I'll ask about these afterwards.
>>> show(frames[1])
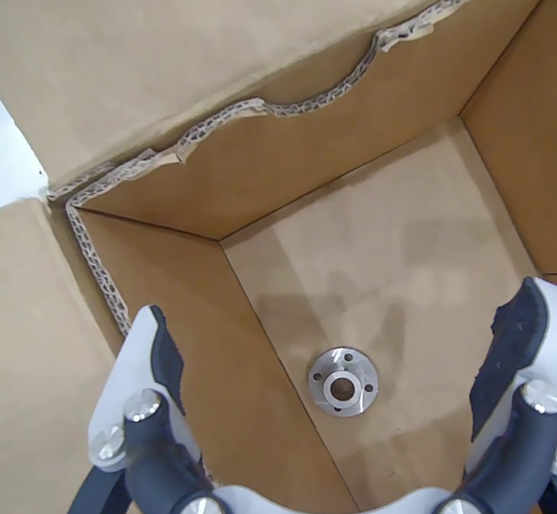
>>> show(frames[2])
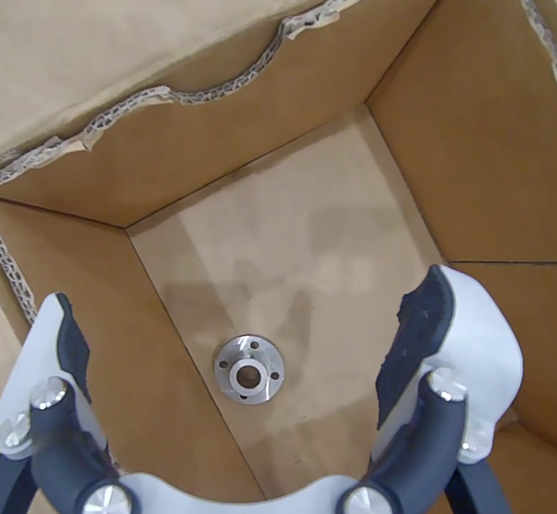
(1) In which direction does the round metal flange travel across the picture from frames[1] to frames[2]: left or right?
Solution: left
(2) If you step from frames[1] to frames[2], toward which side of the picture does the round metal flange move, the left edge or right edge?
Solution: left edge
